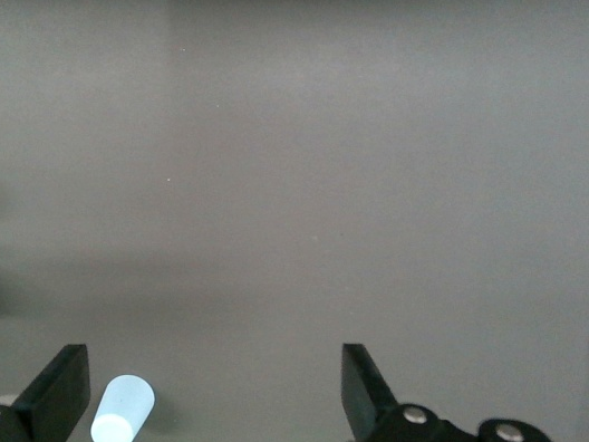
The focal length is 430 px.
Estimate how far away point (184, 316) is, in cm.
62.7
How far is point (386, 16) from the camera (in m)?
0.544
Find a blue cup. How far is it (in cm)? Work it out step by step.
Location: (122, 414)
Opposite edges: (99, 403), (143, 425)
Span in the image = √((143 − 99)² + (425 − 403)²) = 49 px
Physical span ≈ 6.8 cm
Distance from the camera = focal length × physical span / span in the image = 430 × 6.8 / 49 = 59.7 cm
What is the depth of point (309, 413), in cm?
64.7
